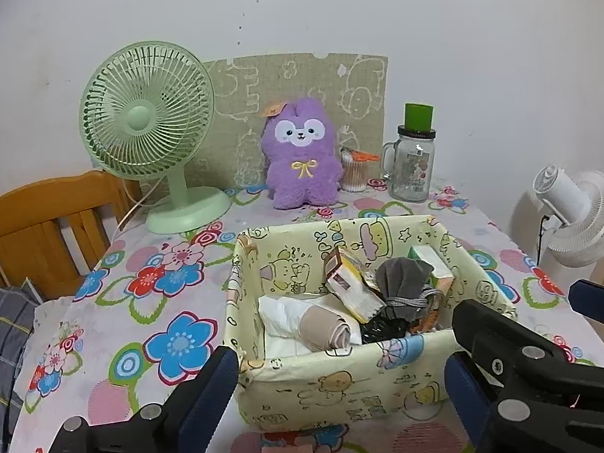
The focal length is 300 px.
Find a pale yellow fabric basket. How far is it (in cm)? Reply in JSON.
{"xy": [337, 385], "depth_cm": 17.0}
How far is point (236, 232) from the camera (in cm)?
46.5
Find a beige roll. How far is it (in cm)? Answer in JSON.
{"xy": [324, 326], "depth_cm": 22.4}
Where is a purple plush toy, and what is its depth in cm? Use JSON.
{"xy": [302, 156], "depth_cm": 50.0}
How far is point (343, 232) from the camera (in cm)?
28.7
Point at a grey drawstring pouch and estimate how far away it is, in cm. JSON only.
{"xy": [403, 282], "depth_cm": 23.8}
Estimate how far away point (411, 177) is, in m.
0.538
